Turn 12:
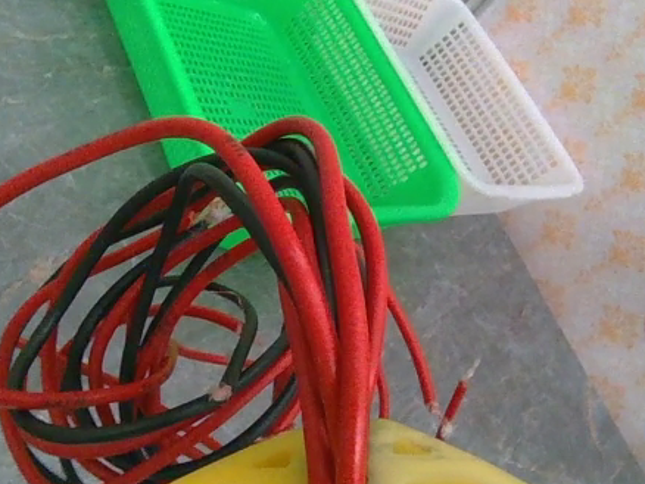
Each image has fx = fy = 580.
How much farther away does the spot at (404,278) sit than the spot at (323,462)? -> It's 500 millimeters deeper.
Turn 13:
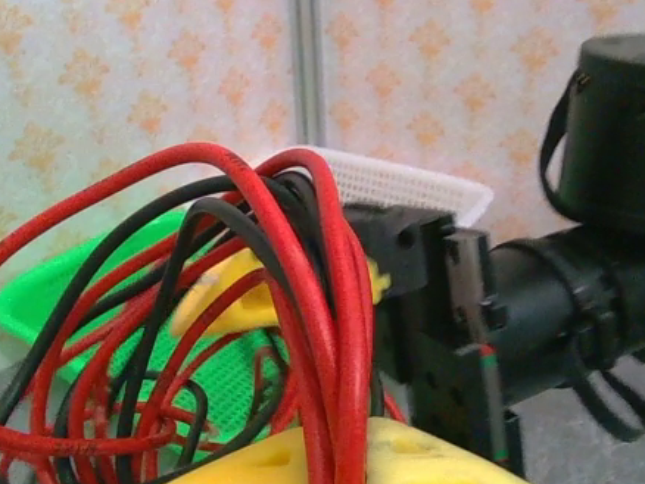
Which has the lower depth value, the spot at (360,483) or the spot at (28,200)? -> It looks like the spot at (360,483) is nearer.
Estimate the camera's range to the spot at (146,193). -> 742 millimeters from the camera.
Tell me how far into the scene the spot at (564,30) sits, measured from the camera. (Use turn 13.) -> Roughly 653 millimeters from the viewpoint.
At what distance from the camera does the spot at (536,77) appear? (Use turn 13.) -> 695 millimeters from the camera.
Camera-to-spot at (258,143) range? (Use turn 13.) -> Estimated at 875 millimeters.
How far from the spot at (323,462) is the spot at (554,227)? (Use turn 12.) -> Just about 755 millimeters.
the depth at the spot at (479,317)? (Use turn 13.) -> It's 179 millimeters away.
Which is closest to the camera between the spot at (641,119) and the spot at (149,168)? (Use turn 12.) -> Going with the spot at (149,168).
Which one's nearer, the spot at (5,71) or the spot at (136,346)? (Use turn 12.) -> Going with the spot at (136,346).
